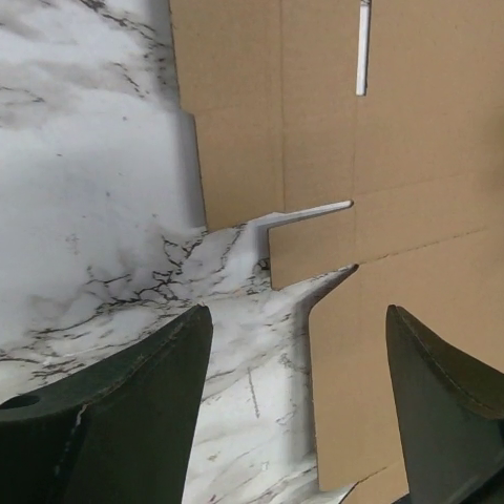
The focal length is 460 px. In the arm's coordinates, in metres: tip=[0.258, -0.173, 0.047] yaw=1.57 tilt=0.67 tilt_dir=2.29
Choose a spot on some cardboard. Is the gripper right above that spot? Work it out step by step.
Cardboard: at (474, 156)
Spot straight below the gripper: (254, 272)
Offset right in the image ≈ 0.110 m
Offset up in the image ≈ 0.032 m
Image right, in the arm's axes = (cos(yaw), sin(yaw)) = (cos(1.57), sin(1.57)) = (0.001, 1.000)
Image up, in the arm's axes = (-sin(yaw), cos(yaw)) = (-1.000, 0.001)
Move = offset right × image right + offset up × image up = 0.110 × (0.001, 1.000) + 0.032 × (-1.000, 0.001) = (-0.032, 0.110) m
Goal = tip + move = (0.258, -0.173) + (-0.032, 0.110) = (0.226, -0.063) m
Length of the move = √((-0.032)² + 0.110²) = 0.115 m
Lined up (within 0.02 m)? 0.115 ≥ 0.02, so no
